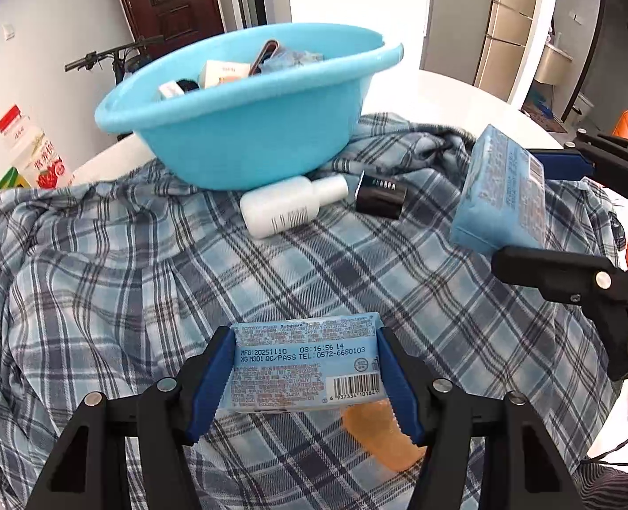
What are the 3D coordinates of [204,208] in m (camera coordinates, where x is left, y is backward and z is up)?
(0.106, -0.247, 0.046)

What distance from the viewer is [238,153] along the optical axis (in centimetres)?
18.5

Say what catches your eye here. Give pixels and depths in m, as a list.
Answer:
- black cap (380, 198): 0.216 m
- turquoise basin (239, 152): 0.184 m
- plaid cloth (128, 271): 0.210 m
- white bottle (287, 209): 0.206 m
- light blue wipes pack (305, 362): 0.106 m

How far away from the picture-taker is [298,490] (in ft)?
0.43

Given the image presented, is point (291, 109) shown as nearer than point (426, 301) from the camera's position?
Yes

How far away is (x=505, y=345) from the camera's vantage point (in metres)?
0.17

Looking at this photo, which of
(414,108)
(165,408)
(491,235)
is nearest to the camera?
(165,408)

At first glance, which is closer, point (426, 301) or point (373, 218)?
point (426, 301)

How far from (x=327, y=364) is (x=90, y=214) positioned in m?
0.31

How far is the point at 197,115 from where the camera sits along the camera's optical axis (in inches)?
4.86

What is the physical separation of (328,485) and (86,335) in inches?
8.04

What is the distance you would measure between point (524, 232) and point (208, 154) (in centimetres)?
20.0

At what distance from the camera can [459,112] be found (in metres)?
0.34

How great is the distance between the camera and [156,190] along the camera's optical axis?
0.25 m

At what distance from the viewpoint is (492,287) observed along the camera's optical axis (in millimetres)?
199

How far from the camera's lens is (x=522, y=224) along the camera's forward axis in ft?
0.27

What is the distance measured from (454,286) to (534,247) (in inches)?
5.04

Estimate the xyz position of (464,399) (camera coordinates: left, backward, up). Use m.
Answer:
(-0.046, -0.064, -0.043)
